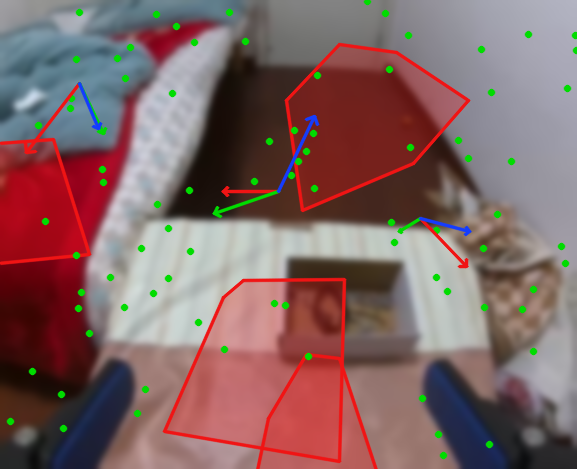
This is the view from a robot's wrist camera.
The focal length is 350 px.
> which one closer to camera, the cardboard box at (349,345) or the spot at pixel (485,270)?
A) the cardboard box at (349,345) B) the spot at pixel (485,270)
A)
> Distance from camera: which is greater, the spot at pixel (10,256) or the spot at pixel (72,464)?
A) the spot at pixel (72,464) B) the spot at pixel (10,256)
B)
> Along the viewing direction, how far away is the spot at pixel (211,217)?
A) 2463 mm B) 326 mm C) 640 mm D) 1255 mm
D)
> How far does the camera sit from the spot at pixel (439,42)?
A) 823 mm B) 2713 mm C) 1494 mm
C)
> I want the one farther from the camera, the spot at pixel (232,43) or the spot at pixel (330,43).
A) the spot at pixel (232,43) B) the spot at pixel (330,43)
B)
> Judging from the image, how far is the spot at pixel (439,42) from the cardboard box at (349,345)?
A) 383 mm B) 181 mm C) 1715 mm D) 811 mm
C)
